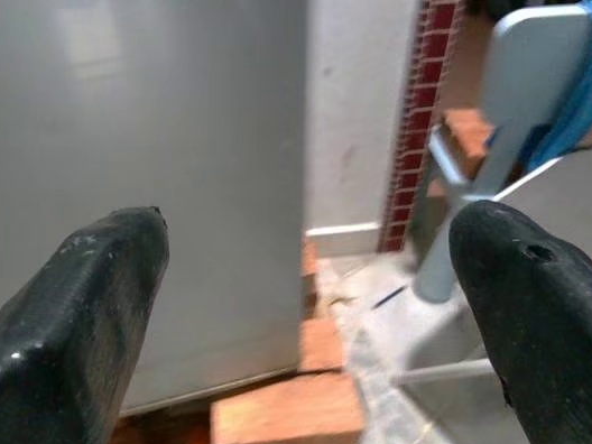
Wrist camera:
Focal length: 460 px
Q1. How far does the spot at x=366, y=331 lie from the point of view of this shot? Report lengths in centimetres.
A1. 102.1 centimetres or so.

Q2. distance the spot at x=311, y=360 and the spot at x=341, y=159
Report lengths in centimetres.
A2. Approximately 45.8 centimetres.

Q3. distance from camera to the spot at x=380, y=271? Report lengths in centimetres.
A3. 116.4 centimetres from the camera.

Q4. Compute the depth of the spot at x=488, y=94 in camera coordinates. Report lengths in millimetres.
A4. Looks like 744 millimetres.

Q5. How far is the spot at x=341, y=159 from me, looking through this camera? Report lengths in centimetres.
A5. Somewhere near 101.1 centimetres.

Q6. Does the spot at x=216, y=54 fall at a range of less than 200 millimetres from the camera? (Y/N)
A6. N

